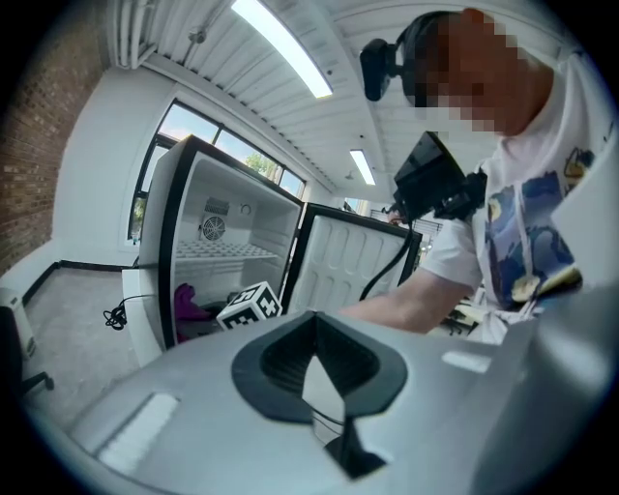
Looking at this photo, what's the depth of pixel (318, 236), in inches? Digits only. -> 18.9
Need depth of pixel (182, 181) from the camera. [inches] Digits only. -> 6.6
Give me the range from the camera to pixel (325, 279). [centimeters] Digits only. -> 47.8
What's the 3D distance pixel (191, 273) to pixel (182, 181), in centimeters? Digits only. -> 34.3
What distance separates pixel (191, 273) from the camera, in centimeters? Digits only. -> 38.2
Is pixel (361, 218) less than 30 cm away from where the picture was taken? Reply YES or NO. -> NO
